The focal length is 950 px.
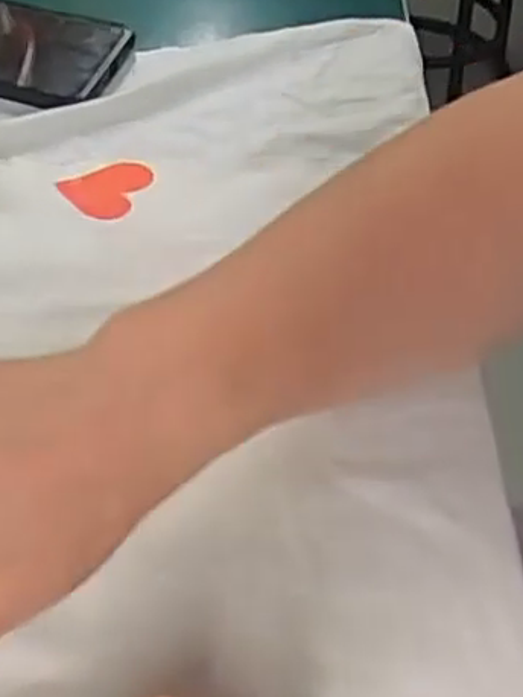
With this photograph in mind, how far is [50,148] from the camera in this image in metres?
0.462

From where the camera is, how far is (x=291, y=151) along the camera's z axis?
1.526 ft

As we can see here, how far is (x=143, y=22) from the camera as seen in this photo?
0.604m

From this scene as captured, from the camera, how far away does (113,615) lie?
12.44 inches

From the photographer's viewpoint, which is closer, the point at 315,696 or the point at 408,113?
the point at 315,696

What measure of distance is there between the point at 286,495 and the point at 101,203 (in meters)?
0.175

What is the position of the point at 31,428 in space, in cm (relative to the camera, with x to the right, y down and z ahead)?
(-6.2, 2.1, 25.9)

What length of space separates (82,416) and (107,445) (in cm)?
1.0

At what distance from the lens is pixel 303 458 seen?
1.176 ft

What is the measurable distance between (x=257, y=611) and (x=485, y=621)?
7.1 cm

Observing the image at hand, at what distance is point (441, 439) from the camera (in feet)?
1.202

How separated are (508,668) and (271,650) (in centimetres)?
7.1

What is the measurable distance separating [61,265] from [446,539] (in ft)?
0.628

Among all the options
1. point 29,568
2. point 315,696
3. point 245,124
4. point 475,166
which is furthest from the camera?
point 245,124

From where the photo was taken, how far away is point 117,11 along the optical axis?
0.610 m

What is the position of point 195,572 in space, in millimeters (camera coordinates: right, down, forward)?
(-23, 72, 326)

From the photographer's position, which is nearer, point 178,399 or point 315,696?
point 178,399

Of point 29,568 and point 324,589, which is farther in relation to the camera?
point 324,589

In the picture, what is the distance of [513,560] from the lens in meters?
0.337

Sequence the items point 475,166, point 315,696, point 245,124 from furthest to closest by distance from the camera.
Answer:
point 245,124
point 475,166
point 315,696

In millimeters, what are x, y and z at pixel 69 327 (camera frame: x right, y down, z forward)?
(-80, -8, 394)

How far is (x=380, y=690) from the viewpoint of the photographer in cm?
30.6

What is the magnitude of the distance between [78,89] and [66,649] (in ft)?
0.974
